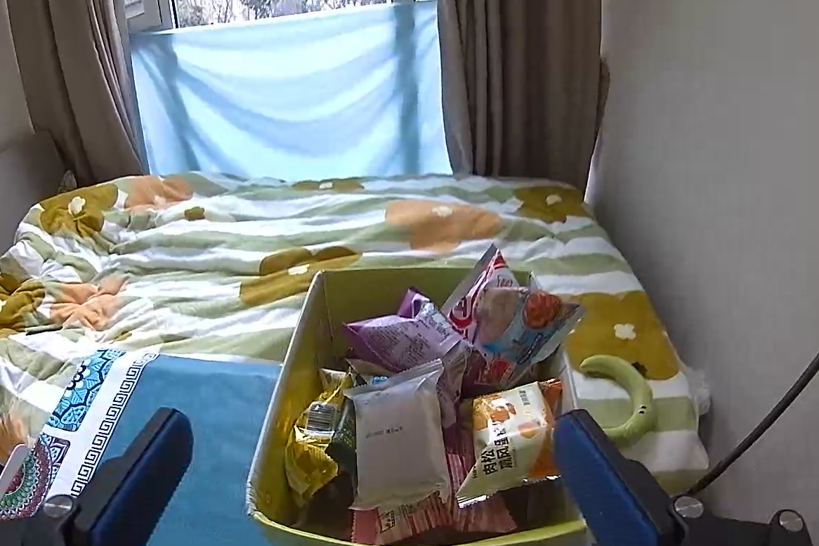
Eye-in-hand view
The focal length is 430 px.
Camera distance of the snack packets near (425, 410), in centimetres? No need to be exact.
30 centimetres

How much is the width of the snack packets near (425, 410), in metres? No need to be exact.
0.06 metres

